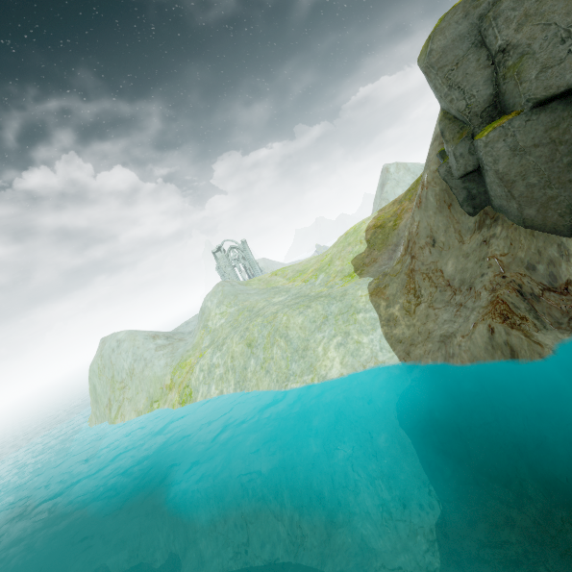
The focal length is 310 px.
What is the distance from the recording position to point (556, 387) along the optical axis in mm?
10672

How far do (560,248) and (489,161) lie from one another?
455 centimetres

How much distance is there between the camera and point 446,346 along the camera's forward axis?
13.6 m

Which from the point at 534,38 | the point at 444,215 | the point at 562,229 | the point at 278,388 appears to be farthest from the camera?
the point at 278,388

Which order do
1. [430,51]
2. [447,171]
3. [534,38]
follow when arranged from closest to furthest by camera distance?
[534,38] → [430,51] → [447,171]

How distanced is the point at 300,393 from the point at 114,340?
29110 mm

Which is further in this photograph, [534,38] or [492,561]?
[534,38]

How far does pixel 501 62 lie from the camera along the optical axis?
11789 millimetres

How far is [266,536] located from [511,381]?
48.0ft

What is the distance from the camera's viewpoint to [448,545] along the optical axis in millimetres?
11096

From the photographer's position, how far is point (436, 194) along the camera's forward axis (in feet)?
56.0

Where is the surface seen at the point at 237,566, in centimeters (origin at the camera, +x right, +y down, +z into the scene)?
(-256, 1499, 1613)

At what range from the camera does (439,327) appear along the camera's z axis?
1478 cm

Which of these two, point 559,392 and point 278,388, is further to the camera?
point 278,388

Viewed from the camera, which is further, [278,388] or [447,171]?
[278,388]

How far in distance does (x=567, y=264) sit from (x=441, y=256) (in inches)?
210

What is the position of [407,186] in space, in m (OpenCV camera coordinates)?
(24.08, -19.78, 61.16)

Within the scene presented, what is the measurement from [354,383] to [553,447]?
825cm

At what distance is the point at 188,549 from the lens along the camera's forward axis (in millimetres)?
18464

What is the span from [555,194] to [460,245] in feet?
15.2

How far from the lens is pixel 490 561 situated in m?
10.3

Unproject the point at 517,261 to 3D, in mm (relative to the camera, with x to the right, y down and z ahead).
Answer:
(9940, -1013, 13049)

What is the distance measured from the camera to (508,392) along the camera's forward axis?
1175cm
